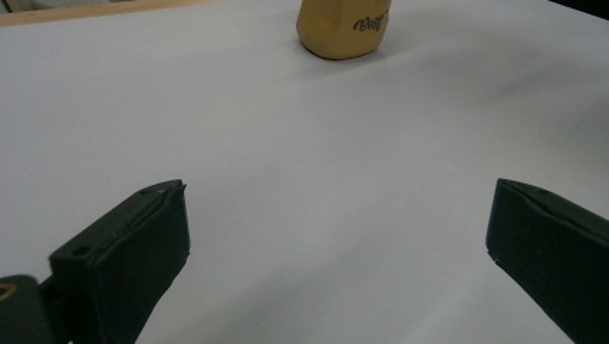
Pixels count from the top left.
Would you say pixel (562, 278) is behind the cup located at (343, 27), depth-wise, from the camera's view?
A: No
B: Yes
A: No
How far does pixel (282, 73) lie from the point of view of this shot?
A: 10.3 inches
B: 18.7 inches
A: 10.3 inches
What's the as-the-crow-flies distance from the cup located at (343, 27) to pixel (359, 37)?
0.7 inches
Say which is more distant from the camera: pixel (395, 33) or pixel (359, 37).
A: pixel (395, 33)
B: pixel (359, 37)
A: pixel (395, 33)
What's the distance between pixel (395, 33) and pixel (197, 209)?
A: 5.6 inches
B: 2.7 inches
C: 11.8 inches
C: 11.8 inches
